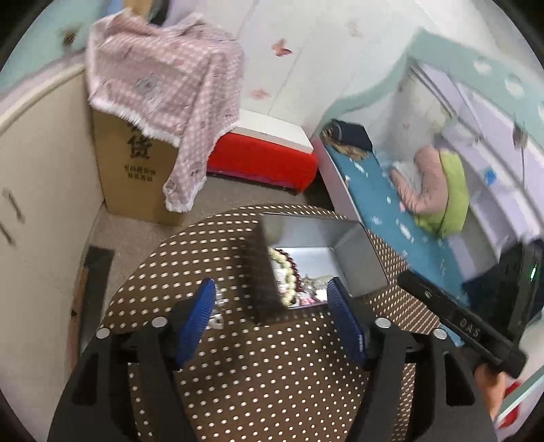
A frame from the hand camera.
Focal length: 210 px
the counter at (272, 374) z-depth ... 17 centimetres.
distance from camera to the spot at pixel (435, 335) ... 6 centimetres.
the spot at pixel (451, 257) depth ... 125 centimetres.
farther object (the spot at pixel (426, 296) | the spot at pixel (138, 195)) ... The spot at pixel (138, 195).
the spot at pixel (154, 171) camera range ... 73 centimetres.
